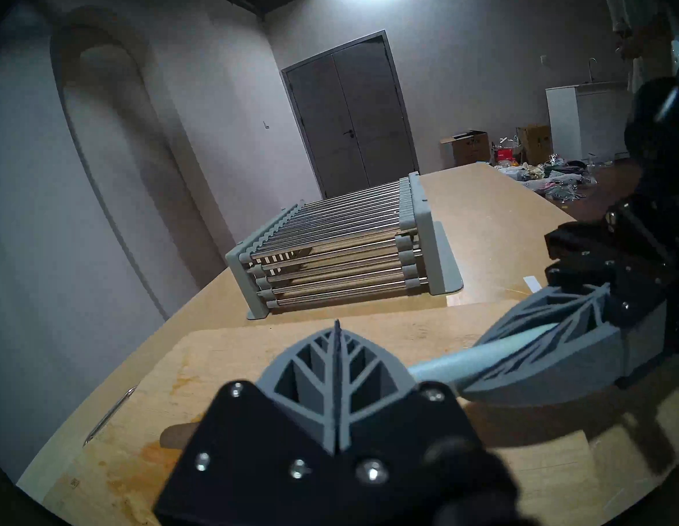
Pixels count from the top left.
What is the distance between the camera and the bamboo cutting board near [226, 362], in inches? 10
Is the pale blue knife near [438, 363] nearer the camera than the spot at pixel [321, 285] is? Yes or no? yes
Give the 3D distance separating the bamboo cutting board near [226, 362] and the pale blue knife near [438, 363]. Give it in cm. 21
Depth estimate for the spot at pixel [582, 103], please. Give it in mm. 2390
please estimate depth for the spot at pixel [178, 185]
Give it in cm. 187
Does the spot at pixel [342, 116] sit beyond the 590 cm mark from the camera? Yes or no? no
